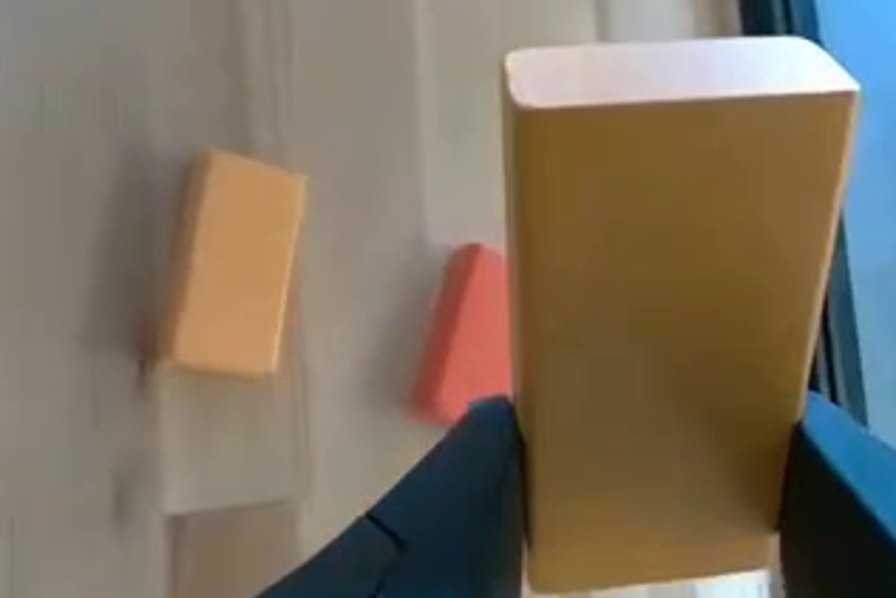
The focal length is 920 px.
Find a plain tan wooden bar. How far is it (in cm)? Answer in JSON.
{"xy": [676, 307], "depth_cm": 8.6}
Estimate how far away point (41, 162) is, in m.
0.245
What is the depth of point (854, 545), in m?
0.076
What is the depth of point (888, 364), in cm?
202.7
